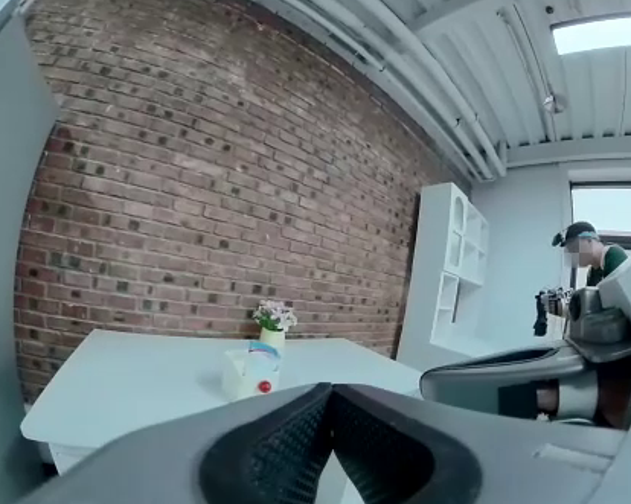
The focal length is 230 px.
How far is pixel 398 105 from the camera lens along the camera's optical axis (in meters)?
1.628

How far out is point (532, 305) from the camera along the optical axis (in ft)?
5.315

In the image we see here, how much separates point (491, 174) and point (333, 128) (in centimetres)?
204.3

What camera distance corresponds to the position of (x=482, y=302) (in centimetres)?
198.0

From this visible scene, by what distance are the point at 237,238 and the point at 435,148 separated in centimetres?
199.5

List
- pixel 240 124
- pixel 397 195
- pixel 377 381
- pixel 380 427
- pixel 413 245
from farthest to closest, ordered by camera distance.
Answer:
pixel 413 245 > pixel 397 195 > pixel 240 124 > pixel 377 381 > pixel 380 427

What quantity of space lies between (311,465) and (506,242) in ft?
8.955

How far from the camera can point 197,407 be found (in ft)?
1.342

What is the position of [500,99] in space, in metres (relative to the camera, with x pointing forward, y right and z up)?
(1.560, 1.653, 1.445)

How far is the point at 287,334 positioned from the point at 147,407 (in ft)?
2.545

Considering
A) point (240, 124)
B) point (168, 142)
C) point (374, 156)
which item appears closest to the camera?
point (168, 142)

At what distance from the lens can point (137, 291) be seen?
73.3 centimetres

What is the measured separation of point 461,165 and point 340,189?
1.902 metres

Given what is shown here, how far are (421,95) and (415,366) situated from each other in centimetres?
202.6

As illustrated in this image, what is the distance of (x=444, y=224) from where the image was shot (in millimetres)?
1468

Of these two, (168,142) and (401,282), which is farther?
(401,282)

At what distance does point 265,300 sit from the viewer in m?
1.031

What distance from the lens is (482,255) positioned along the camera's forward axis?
193.2 cm

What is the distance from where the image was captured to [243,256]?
0.974 m

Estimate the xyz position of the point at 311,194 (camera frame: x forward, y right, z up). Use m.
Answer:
(1.170, -0.020, 0.298)

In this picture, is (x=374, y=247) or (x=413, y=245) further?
(x=413, y=245)

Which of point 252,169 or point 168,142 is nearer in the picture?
point 168,142

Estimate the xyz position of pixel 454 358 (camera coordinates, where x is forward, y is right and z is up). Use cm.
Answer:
(118.6, 86.1, -64.7)
